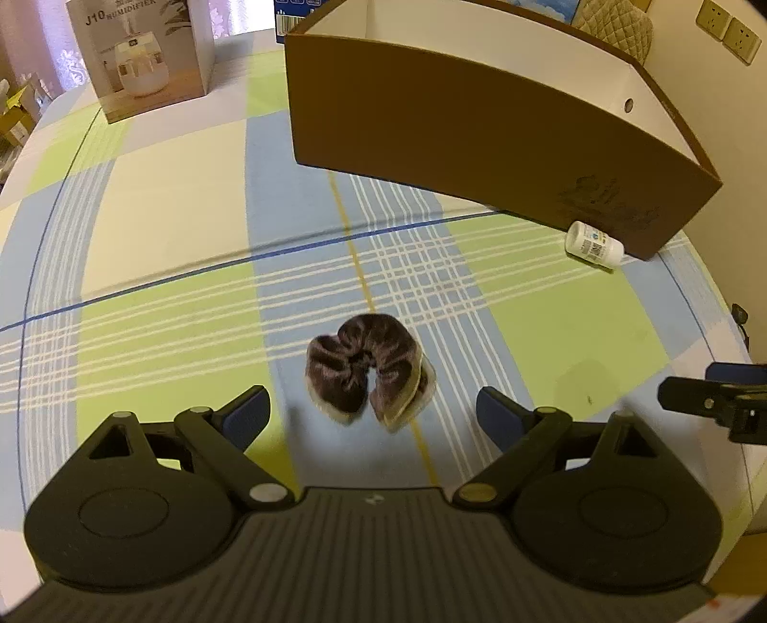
quick one: x, y, z of the dark brown scrunchie from the camera in cm? axes x right, y up, z backward. (-0.1, -1.8, -18.1)
